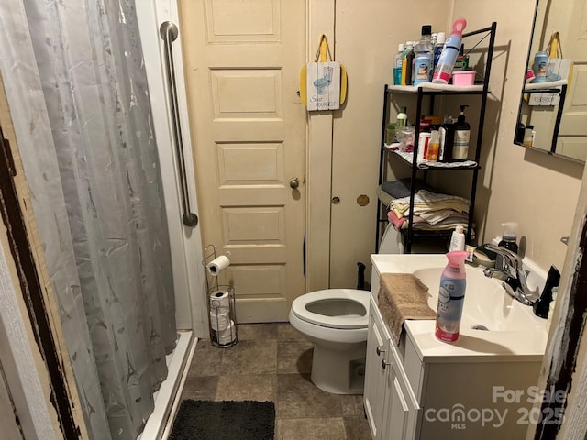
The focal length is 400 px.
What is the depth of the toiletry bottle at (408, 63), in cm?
178.0
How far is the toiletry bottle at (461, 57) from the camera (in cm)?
162.4
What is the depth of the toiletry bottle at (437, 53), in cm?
163.5
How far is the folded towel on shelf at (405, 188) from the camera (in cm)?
199.6
